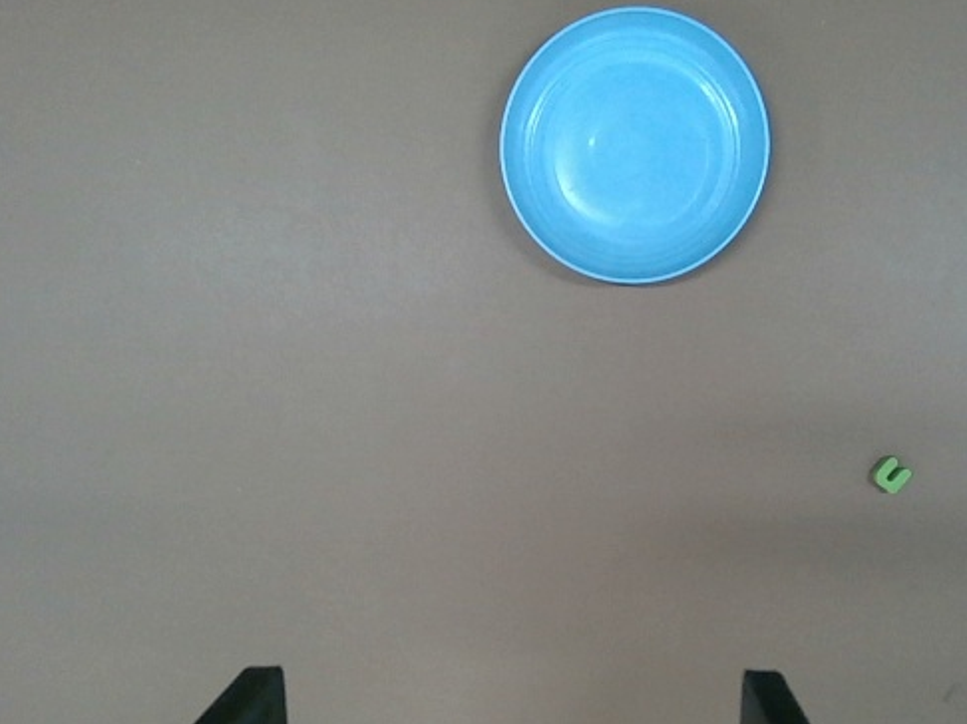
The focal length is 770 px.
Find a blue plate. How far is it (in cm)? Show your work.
Pixel: (637, 136)
Edge pixels: (634, 8), (634, 283)
Span in pixels = 283 - 8 = 275 px
Real span ≈ 19.8 cm
Distance = focal length · real span / span in pixels = 770 · 19.8 / 275 = 55.4 cm
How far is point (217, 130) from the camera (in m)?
0.601
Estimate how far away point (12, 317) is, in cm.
62.4
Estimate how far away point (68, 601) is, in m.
0.653
